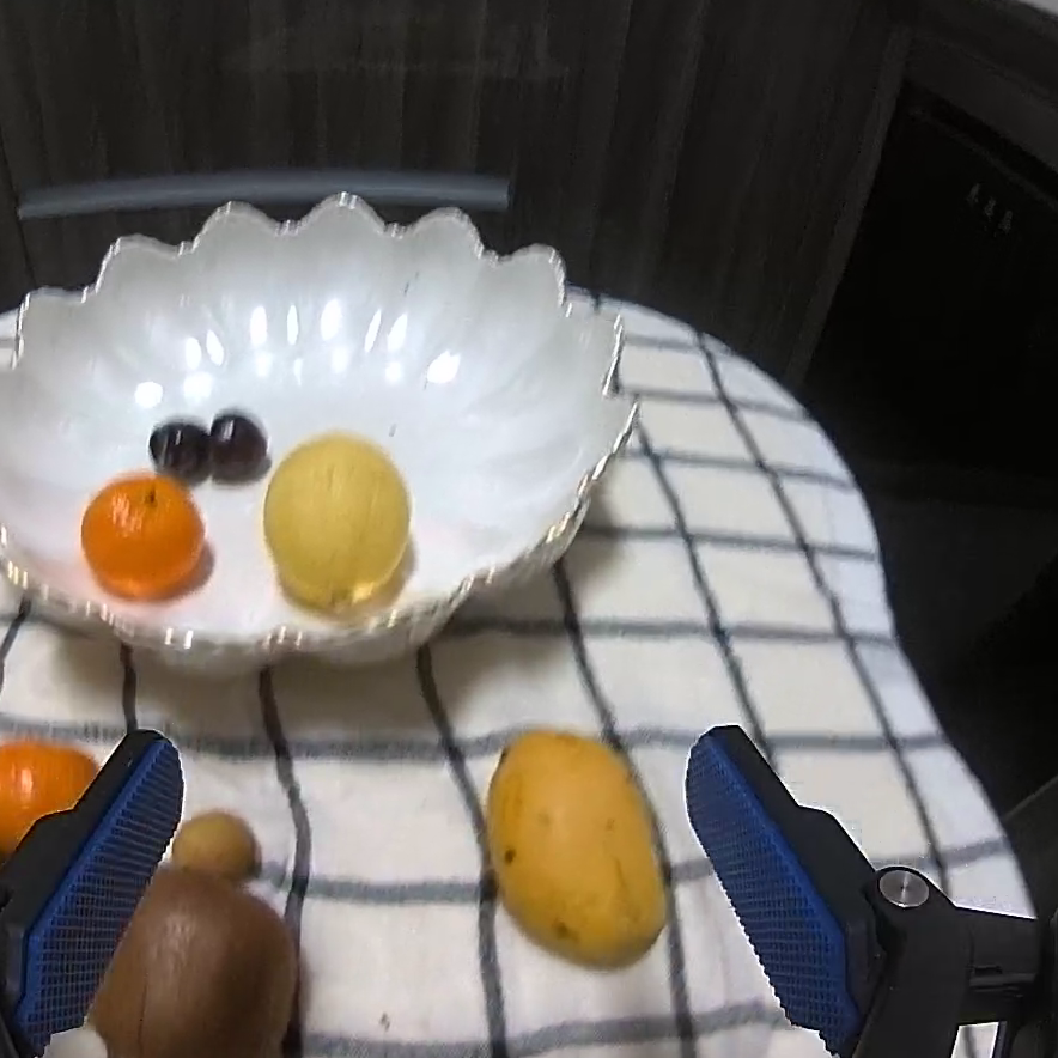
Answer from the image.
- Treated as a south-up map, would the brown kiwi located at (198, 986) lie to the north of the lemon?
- Yes
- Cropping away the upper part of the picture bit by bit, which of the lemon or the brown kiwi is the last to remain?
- The brown kiwi
